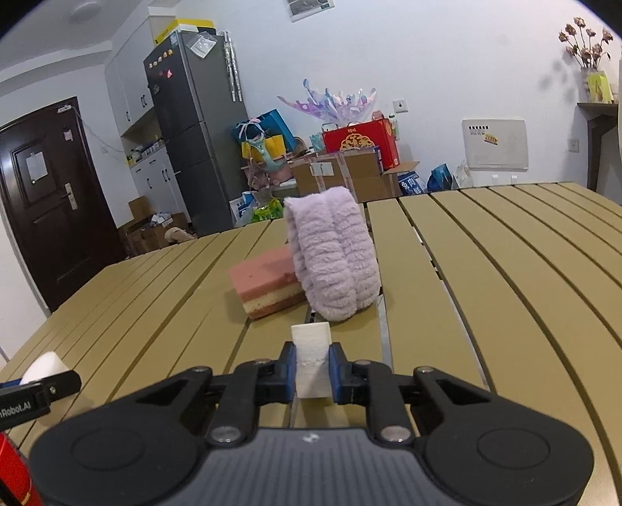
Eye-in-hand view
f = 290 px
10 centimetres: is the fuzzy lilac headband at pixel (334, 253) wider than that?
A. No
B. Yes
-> A
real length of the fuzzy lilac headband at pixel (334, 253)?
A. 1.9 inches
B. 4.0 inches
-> B
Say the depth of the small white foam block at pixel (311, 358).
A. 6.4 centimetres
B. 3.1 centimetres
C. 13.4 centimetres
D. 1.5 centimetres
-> C
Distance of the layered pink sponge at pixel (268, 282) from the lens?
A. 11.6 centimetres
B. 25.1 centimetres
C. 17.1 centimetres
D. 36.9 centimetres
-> B
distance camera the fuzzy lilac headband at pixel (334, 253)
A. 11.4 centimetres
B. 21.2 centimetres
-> B
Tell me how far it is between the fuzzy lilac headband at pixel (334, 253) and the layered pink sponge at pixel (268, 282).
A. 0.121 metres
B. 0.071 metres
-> B
